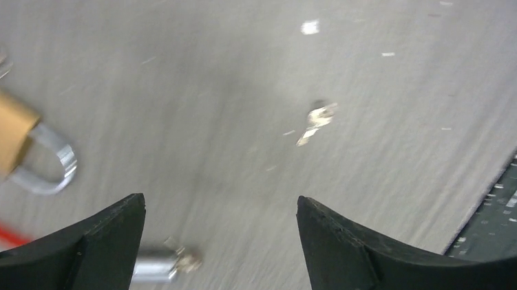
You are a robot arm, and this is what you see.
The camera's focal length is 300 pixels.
closer object to fingertips the padlock near (2, 135) vs the key near (319, 117): The key
